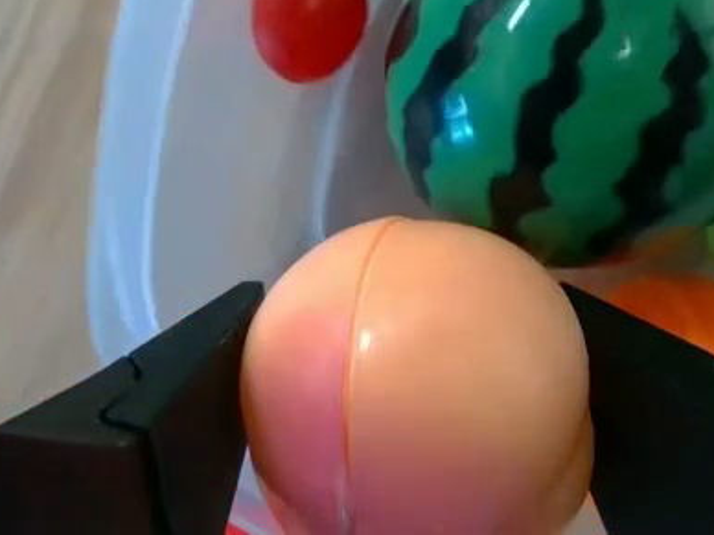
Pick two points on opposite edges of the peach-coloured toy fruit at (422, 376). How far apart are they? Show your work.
Actual size ≈ 4.7 cm
Endpoints: (241, 376), (586, 376)
Apparent size = 586 - 241 = 345 px
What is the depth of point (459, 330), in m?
0.076
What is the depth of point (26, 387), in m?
0.156
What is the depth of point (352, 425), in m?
0.074
